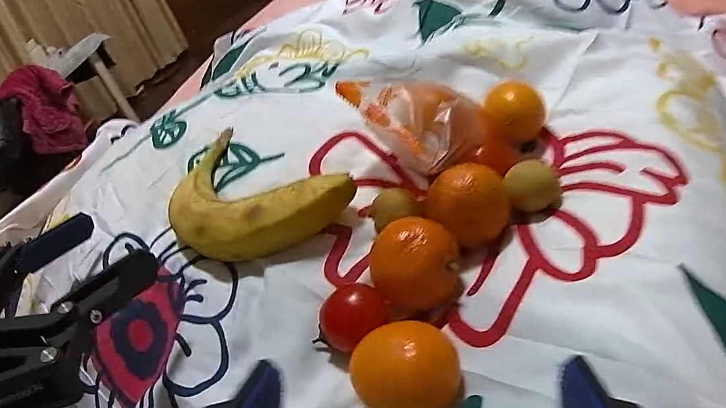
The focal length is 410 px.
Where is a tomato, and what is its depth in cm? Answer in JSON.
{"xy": [355, 310], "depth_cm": 16.4}
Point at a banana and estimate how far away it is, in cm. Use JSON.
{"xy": [258, 225], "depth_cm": 18.8}
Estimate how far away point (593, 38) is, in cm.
26.2
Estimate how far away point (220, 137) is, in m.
0.250
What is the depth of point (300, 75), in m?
0.315
